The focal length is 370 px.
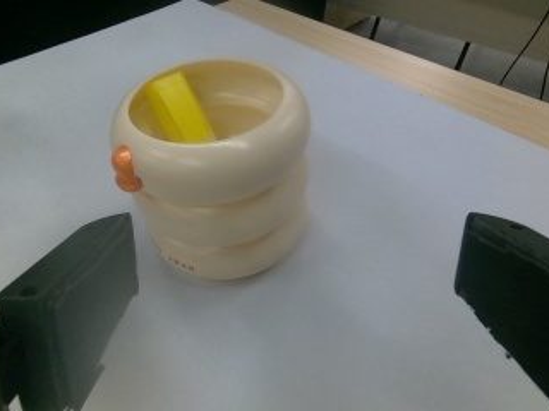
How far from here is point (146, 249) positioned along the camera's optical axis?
0.24 metres

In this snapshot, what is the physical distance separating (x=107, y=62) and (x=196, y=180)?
0.35m

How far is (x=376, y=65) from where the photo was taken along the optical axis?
17.17 inches

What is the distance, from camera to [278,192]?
188 mm

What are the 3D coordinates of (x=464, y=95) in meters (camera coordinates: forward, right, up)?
(0.387, 0.194, 0.114)

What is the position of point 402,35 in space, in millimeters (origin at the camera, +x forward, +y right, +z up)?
(1924, 654, 876)

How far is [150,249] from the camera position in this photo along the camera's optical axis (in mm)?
243

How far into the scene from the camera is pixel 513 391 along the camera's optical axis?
0.18 metres

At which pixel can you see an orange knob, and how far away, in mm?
[124, 168], 163 mm

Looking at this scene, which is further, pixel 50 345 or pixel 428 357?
pixel 428 357

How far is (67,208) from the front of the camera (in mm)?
271

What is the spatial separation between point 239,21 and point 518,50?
1.19 m

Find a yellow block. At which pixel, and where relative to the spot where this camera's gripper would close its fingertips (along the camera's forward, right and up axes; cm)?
(180, 107), offset (8.9, -5.6, 6.0)

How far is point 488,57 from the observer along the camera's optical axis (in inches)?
67.73

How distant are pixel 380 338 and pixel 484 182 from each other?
149mm

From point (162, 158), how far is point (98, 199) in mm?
147

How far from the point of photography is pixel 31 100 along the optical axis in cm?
37.8

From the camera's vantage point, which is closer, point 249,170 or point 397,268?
point 249,170

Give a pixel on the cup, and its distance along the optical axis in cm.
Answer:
(215, 172), 15.8 cm
